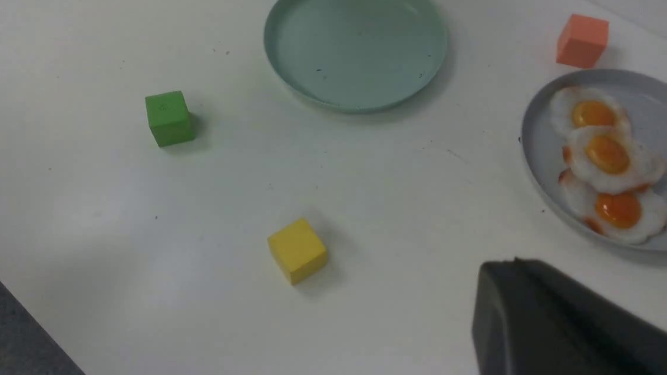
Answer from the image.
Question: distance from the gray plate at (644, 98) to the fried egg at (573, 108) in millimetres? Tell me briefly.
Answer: roughly 75 millimeters

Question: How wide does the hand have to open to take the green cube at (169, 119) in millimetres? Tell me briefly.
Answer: Somewhere near 37 millimeters.

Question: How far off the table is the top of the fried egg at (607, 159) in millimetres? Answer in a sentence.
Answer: It reaches 24 millimeters.

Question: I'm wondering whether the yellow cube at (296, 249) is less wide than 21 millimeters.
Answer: no

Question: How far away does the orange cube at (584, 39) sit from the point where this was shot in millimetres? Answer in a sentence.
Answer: Its depth is about 519 millimeters.

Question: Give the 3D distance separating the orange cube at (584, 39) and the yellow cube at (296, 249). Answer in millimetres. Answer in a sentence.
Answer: It comes to 348 millimeters.

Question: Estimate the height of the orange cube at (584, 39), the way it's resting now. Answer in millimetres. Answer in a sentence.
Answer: I'd say 38 millimeters.

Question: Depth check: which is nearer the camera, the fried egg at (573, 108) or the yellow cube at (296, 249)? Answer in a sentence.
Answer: The yellow cube is closest.

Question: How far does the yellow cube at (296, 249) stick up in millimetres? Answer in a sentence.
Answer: It's 36 millimeters tall.

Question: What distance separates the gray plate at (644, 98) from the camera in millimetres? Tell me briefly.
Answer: Close to 521 millimeters.

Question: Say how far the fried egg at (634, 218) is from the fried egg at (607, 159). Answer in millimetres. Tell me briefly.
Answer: Best guess: 55 millimeters.

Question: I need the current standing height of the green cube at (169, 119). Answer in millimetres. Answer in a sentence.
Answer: It stands 35 millimeters high.

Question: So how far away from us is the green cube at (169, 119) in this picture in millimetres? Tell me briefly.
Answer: About 487 millimeters from the camera.

